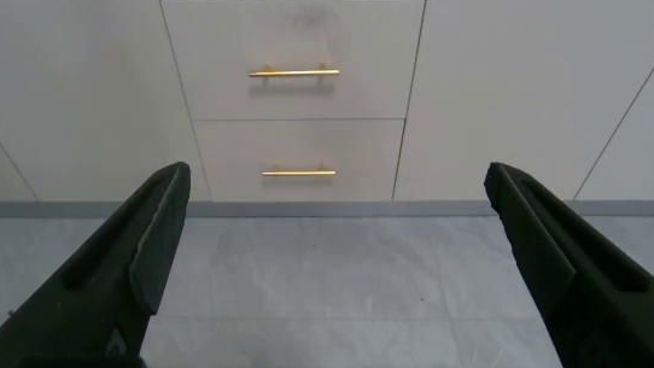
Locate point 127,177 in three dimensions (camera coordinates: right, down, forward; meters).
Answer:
(-0.439, -0.013, 0.846)

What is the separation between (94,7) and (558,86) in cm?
78.6

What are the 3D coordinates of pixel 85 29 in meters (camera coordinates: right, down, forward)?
(-0.388, -0.248, 0.612)

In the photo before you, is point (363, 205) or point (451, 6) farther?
point (363, 205)

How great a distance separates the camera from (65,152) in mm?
794

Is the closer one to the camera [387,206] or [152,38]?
[152,38]

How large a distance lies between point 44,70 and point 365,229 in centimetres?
72.4

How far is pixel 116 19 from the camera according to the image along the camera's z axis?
1.974 feet

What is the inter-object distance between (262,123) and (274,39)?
0.17 metres

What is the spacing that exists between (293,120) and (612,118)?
0.61 m

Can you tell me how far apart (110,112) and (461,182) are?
731 mm

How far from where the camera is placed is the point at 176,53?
644 mm

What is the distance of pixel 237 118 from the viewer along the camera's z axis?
0.74 metres

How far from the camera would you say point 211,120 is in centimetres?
73.8

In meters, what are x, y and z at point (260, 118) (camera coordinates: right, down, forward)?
(-0.127, -0.122, 0.737)

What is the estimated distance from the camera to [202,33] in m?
0.62

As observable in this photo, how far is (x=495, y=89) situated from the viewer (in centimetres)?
71.6

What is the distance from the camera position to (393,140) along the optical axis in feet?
2.57

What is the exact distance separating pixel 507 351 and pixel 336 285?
35.5 cm

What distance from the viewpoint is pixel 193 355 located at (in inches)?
30.14

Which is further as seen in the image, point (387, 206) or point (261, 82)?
point (387, 206)
